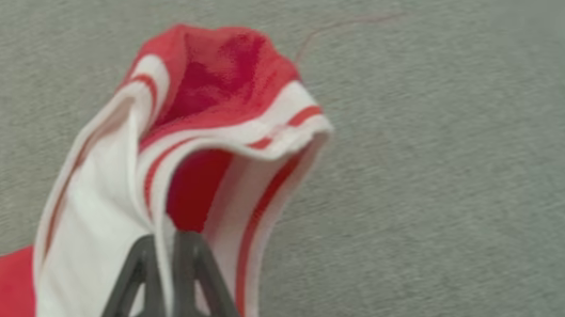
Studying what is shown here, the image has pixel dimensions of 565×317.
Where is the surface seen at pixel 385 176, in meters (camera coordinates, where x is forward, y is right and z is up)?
(0.227, 0.039, -0.008)

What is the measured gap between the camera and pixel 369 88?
0.246 metres

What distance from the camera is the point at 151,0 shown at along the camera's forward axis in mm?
266

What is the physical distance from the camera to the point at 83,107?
9.25 inches

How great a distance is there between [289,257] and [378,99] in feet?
0.265

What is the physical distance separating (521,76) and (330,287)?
0.124 meters

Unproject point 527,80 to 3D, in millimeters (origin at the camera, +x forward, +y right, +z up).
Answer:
(253, 99, 31)

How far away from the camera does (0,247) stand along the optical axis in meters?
0.202

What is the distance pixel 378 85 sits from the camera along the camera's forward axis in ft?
0.811

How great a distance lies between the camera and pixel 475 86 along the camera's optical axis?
0.820 ft

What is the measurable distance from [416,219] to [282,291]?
0.059 metres

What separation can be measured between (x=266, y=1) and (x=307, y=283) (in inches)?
5.47

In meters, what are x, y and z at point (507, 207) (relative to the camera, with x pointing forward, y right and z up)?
(0.224, 0.083, -0.019)

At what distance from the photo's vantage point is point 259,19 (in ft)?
0.858

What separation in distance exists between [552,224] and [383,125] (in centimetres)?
7.1

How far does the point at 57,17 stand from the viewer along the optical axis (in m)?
0.261

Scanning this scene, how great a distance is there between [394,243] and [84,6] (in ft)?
0.616

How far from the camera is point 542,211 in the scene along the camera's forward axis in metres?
0.224
